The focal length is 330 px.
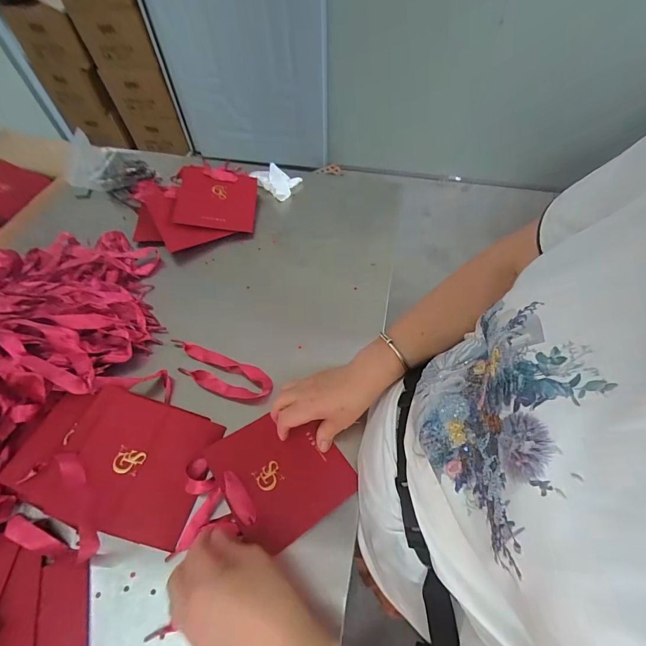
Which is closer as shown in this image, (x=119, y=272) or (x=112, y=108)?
(x=119, y=272)

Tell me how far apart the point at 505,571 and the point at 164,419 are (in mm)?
379

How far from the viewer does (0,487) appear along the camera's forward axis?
15.26 inches

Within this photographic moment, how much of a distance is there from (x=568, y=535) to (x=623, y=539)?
0.02m

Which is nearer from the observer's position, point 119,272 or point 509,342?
point 509,342

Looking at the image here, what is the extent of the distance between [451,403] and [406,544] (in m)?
0.14

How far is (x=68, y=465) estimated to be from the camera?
1.217 feet

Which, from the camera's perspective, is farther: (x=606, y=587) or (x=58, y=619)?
(x=58, y=619)

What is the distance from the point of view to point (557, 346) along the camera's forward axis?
0.626ft

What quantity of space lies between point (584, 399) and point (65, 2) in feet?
8.13

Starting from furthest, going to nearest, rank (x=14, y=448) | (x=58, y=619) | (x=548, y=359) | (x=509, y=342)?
(x=14, y=448), (x=58, y=619), (x=509, y=342), (x=548, y=359)

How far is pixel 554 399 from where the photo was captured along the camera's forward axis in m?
0.18

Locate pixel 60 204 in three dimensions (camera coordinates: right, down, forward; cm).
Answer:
(-51.6, -23.2, 65.8)

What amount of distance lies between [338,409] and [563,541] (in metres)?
0.25

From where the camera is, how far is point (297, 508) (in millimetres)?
374

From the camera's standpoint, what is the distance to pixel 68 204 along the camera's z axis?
66.2 centimetres

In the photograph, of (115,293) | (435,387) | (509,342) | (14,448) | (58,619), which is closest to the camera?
(509,342)

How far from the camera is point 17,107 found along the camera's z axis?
1151 millimetres

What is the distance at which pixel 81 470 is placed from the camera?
0.38 m

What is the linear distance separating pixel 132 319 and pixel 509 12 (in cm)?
58.4

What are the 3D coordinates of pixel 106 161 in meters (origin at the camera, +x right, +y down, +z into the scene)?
(-0.435, -0.326, 0.674)

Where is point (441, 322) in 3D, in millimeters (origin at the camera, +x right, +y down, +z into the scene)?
(130, -1, 370)

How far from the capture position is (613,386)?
16.4 cm
